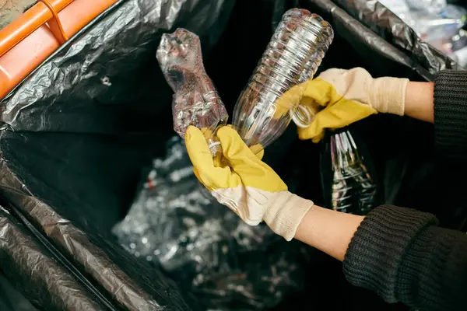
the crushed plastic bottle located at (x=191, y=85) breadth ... 2.3 in.
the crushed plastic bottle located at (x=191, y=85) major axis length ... 7.6 in.
